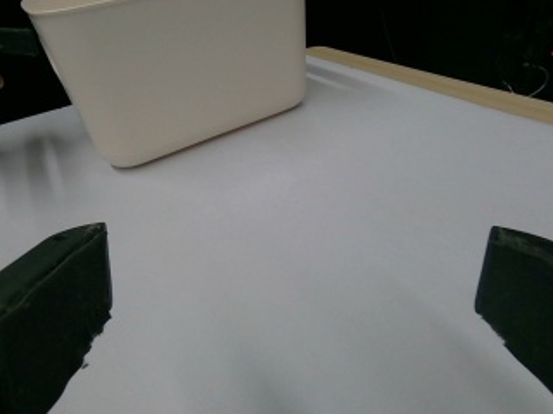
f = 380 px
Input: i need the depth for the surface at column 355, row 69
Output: 52cm.
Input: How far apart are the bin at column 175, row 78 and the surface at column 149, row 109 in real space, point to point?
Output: 4cm.
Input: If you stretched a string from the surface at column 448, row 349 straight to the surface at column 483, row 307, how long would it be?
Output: 12cm.
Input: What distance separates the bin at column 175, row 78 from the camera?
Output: 34cm.
